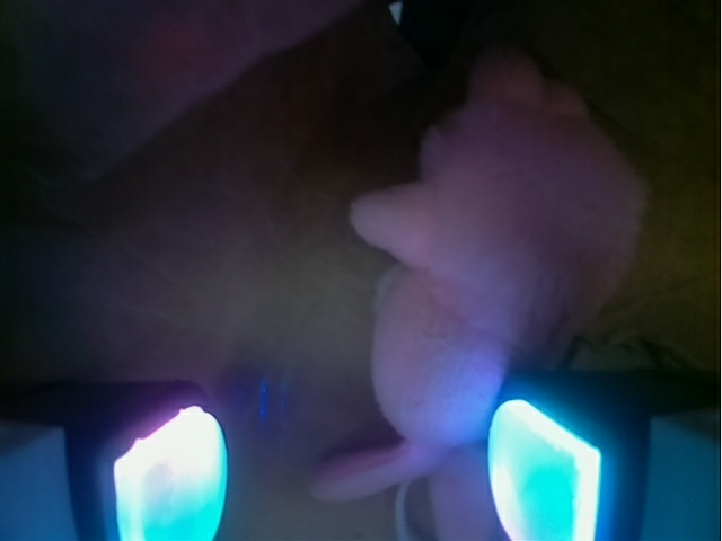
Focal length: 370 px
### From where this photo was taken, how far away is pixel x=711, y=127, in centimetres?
around 7.5 centimetres

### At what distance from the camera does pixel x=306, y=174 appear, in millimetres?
around 86 millimetres

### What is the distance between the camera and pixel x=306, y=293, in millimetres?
around 86 millimetres

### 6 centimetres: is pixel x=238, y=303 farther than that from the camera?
yes

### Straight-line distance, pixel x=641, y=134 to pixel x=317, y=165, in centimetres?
around 7.5 centimetres

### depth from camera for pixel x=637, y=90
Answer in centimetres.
around 7.8 centimetres

